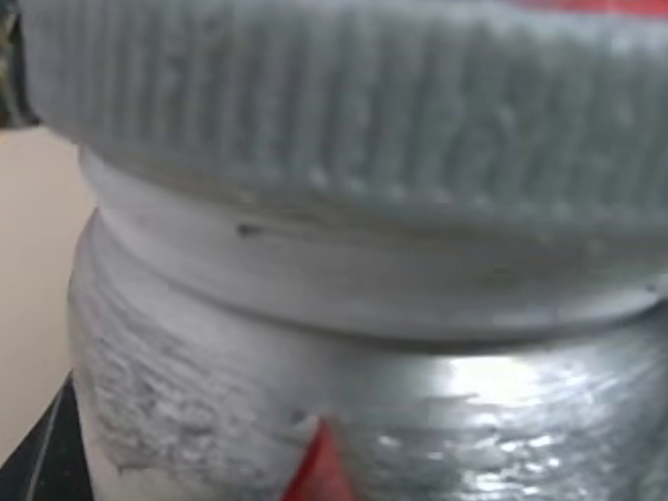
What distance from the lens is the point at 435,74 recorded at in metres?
0.05

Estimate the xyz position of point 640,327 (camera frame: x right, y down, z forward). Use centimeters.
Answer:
(2.1, 0.6, 5.9)

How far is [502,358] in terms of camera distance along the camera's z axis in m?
0.06

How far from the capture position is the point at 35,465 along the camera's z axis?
0.07 m

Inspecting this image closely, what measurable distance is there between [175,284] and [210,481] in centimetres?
1.4

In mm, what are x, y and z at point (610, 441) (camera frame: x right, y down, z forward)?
(19, 13, 57)

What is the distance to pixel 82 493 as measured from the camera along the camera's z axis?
0.06 meters

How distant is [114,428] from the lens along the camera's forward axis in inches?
2.18

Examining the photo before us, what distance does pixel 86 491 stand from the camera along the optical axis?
0.06 metres

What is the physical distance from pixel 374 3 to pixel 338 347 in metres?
0.02

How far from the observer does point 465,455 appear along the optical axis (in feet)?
0.18

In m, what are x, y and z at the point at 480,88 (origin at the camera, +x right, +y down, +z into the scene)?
(0.008, -0.010, 0.050)

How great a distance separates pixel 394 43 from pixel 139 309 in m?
0.02

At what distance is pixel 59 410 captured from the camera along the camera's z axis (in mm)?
72

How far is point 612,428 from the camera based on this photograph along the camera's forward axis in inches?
2.24

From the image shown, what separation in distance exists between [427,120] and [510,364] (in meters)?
0.02
